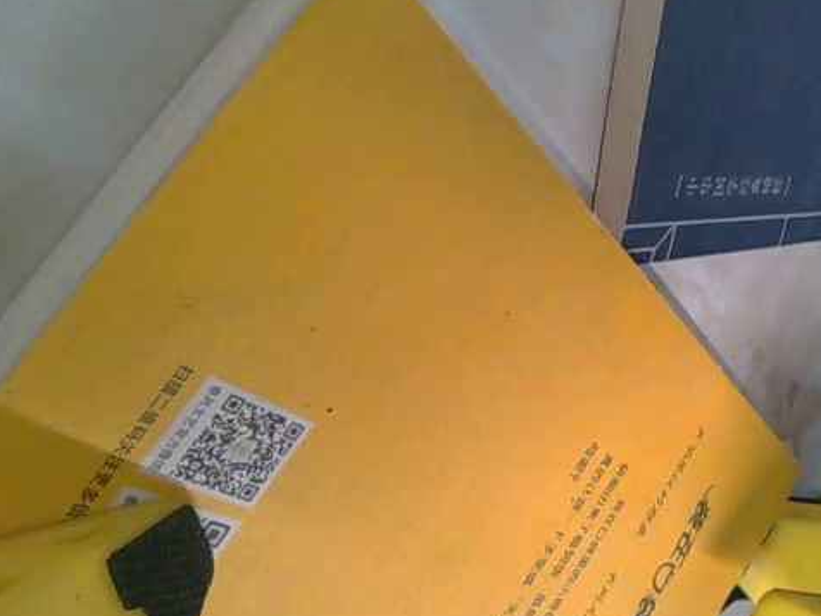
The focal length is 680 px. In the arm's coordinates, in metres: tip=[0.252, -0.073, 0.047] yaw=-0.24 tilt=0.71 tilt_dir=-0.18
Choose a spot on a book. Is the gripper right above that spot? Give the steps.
Book: at (470, 468)
Spot straight below the gripper: (400, 441)
Error right in the image ≈ 0.013 m
Error up in the image ≈ -0.011 m
Image right, in the arm's axes = (cos(yaw), sin(yaw)) = (cos(-0.24), sin(-0.24)) = (0.971, -0.238)
Image up, in the arm's axes = (-sin(yaw), cos(yaw)) = (0.238, 0.971)
Move = error right × image right + error up × image up = 0.013 × (0.971, -0.238) + (-0.011) × (0.238, 0.971) = (0.010, -0.014) m
New position = tip + move = (0.252, -0.073) + (0.010, -0.014) = (0.262, -0.087) m
Distance to move = √(0.010² + (-0.014)²) = 0.017 m
Lined up (within 0.02 m)? 0.017 < 0.02, so yes
